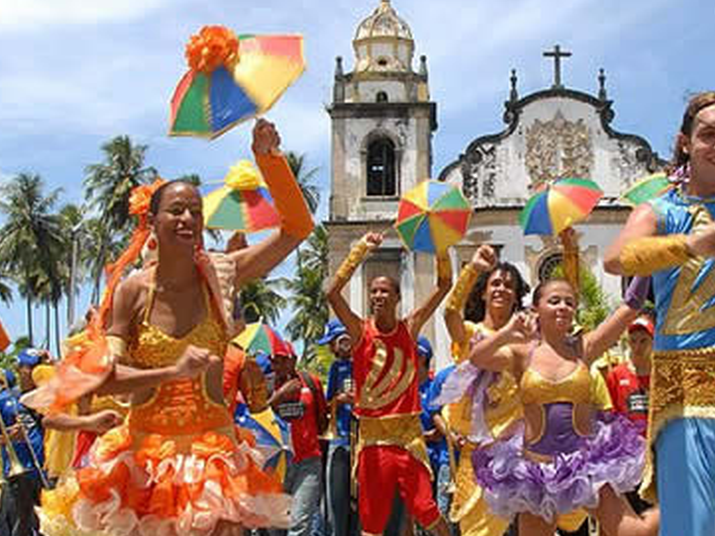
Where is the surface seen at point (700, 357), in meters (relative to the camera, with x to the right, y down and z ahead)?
(1.27, 0.33, 4.62)

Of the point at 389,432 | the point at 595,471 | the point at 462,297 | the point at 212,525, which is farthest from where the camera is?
the point at 389,432

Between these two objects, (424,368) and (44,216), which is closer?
(424,368)

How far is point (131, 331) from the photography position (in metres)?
4.87

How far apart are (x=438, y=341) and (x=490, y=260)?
41.6m

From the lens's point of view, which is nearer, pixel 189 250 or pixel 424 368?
pixel 189 250

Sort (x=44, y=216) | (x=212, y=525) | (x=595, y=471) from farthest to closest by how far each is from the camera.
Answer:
(x=44, y=216) > (x=595, y=471) > (x=212, y=525)

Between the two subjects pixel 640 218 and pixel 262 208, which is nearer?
pixel 640 218

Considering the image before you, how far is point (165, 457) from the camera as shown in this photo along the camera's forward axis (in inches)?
186

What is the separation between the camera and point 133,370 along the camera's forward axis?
4.66 m

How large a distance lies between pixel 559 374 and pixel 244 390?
3485mm

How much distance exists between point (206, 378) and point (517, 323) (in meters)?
2.36

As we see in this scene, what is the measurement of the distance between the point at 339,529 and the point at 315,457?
2.45ft

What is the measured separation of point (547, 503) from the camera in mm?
6240

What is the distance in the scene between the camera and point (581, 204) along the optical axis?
25.8 feet

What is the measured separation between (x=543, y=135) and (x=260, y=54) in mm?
48590

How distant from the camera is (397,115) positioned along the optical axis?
52.1 metres

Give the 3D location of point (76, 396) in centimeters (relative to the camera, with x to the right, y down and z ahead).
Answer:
(-96, 44, 450)

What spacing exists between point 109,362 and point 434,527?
5.45 m

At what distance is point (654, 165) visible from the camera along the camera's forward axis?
52.2 meters

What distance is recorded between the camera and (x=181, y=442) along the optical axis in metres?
4.79

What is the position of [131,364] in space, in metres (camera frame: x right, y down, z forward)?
(-0.83, 0.36, 4.84)

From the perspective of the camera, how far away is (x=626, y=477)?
6.06 meters
